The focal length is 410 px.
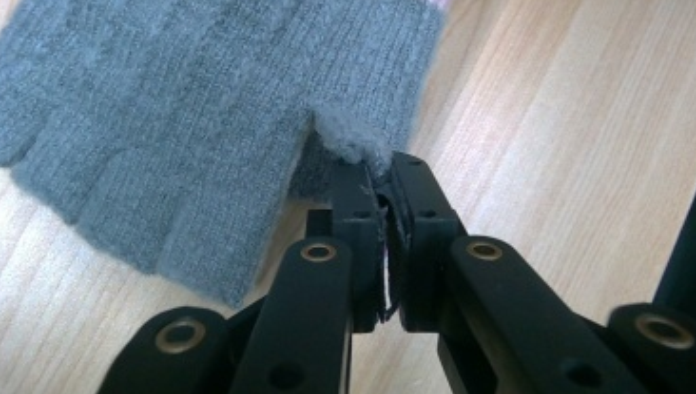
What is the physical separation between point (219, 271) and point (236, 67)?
0.067 meters

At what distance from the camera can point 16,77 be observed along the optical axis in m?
0.120

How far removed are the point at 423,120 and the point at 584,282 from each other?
0.089 meters

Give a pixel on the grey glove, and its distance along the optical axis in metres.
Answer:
[183, 111], 0.133 metres

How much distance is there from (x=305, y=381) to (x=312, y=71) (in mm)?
110

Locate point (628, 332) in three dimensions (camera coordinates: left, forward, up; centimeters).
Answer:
(-3.9, 5.7, -1.9)

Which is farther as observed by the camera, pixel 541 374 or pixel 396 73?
pixel 396 73

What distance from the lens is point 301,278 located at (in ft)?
0.225

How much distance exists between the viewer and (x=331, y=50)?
5.49 inches

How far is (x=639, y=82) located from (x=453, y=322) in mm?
159

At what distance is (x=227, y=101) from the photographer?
0.441 ft

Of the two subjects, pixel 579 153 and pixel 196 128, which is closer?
pixel 196 128

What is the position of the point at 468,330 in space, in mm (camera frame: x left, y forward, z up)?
(-21, 73, -24)

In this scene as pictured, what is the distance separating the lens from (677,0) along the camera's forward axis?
0.592 feet

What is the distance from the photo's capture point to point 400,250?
0.086 metres

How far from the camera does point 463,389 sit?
0.234ft

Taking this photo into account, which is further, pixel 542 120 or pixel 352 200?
pixel 542 120

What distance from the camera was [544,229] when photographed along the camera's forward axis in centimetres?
16.0
